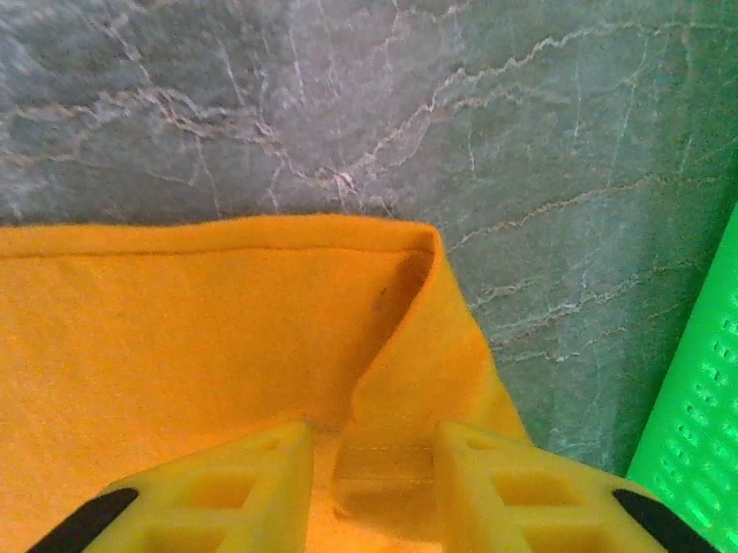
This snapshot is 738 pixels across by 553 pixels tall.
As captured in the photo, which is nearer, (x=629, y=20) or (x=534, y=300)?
(x=629, y=20)

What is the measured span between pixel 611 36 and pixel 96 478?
144 millimetres

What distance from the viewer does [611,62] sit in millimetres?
99

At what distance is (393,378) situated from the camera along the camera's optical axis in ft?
0.326

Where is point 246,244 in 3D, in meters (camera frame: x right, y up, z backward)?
(-0.023, 0.005, -0.082)

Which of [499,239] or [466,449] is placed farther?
[499,239]

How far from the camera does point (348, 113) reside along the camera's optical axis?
8.3 cm

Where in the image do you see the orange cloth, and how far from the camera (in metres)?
(208, 334), 0.087 metres

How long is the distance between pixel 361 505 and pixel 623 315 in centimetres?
9.3

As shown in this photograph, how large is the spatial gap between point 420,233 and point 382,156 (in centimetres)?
1.7

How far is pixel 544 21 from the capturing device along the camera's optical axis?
9.0 cm

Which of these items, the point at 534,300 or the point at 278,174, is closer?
the point at 278,174

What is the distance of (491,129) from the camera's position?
3.75 inches

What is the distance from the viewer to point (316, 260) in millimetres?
88

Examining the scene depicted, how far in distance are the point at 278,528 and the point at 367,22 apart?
0.082m

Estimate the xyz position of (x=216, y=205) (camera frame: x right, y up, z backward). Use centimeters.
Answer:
(-2.8, 1.2, -8.1)

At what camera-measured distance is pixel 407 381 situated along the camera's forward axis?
100 millimetres

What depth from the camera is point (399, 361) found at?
9.8 cm
